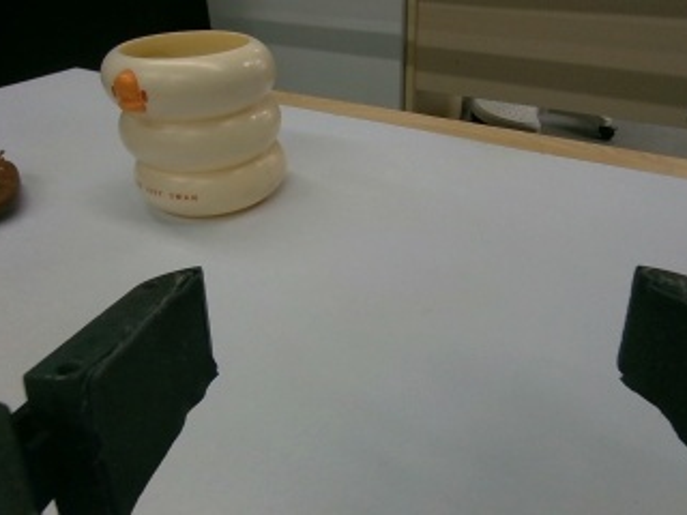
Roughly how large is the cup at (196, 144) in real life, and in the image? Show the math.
True size ≈ 12.6 cm
Edges: (182, 33), (206, 216)
Size in the image = √((206 − 182)² + (216 − 33)²) = 185 px
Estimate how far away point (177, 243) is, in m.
0.28
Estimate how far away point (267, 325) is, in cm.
22.7
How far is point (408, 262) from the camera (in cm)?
26.7
